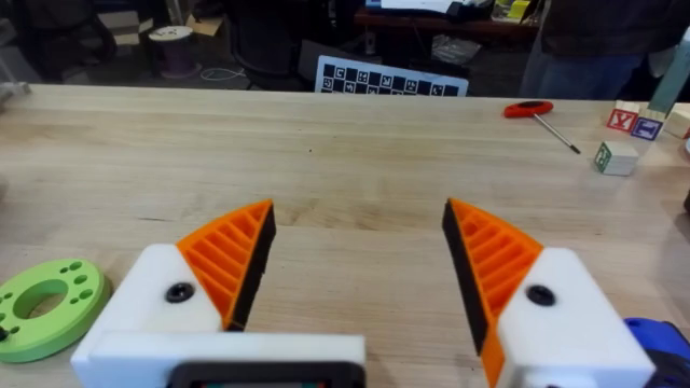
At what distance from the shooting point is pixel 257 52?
1.809 m

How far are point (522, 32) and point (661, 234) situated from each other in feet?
3.545

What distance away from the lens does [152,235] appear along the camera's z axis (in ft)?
1.316

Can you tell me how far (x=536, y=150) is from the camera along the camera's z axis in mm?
516

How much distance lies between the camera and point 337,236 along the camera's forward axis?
39.9 centimetres

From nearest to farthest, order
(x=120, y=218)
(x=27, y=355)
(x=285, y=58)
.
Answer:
1. (x=27, y=355)
2. (x=120, y=218)
3. (x=285, y=58)

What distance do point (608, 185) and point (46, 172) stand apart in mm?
676

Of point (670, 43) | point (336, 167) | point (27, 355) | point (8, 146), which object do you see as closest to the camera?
point (27, 355)

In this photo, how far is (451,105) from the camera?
2.021ft

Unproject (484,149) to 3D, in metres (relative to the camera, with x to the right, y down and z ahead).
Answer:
(0.178, -0.052, 0.520)

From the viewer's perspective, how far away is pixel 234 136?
54.9 cm

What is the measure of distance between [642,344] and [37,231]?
547 millimetres

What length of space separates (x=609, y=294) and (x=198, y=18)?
3.446 meters

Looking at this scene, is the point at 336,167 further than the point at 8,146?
No

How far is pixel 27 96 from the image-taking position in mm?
657

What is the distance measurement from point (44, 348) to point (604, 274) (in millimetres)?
467

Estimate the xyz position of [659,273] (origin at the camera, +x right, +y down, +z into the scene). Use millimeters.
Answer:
(283, 77, 359)

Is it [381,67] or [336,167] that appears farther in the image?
[381,67]

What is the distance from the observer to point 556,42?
937 mm

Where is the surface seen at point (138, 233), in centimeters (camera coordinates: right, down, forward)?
(-21.5, 4.6, 40.3)

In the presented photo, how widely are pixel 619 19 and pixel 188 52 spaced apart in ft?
9.637

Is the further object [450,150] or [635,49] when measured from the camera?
[635,49]

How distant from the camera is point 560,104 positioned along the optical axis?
61.4 centimetres
